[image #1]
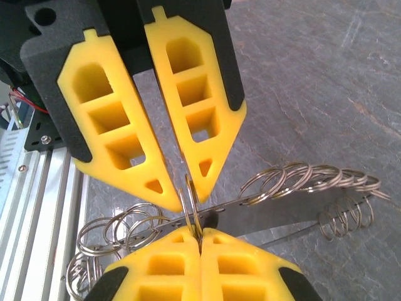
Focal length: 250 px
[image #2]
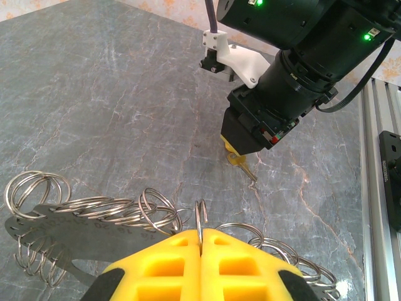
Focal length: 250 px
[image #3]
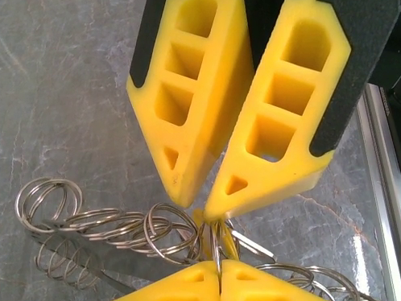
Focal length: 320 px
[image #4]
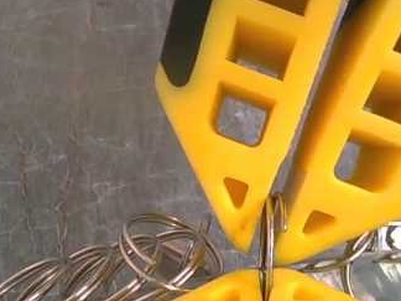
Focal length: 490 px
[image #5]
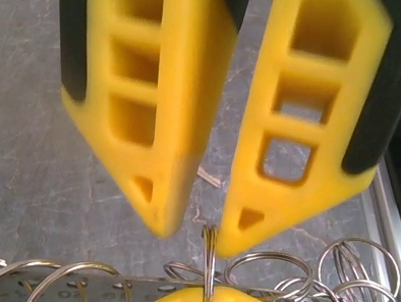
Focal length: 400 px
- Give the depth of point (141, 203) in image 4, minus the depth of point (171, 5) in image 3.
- 14.4 cm
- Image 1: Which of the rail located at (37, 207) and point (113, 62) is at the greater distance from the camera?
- the rail located at (37, 207)
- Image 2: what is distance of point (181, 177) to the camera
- roughly 30.4 cm
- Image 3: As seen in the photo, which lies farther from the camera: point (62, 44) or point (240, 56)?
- point (62, 44)
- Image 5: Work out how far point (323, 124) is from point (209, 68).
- roughly 3.3 cm
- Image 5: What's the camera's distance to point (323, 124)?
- roughly 7.3 cm
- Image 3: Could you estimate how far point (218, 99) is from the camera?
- roughly 9.3 cm
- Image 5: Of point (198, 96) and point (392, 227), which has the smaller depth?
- point (198, 96)
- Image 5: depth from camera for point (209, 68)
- roughly 9.4 cm
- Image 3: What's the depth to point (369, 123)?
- roughly 33.6 cm
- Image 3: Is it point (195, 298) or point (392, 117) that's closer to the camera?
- point (195, 298)
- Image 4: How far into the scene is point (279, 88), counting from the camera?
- roughly 8.3 cm
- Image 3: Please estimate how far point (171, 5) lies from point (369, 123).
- roughly 31.3 cm
